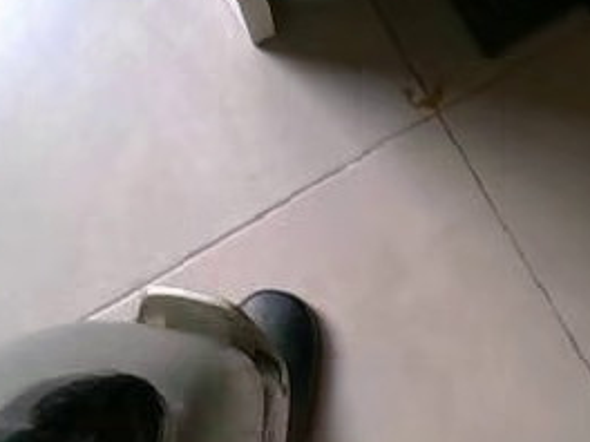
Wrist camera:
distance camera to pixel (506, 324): 25 inches
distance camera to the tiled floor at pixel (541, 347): 24 inches
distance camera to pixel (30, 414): 3 inches
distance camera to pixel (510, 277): 25 inches
